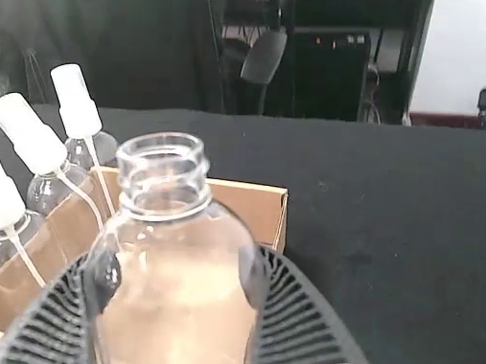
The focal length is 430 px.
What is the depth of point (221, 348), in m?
0.105
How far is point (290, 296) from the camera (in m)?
0.099
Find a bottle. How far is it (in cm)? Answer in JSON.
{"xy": [174, 279], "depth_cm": 10.3}
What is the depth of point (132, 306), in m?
0.104
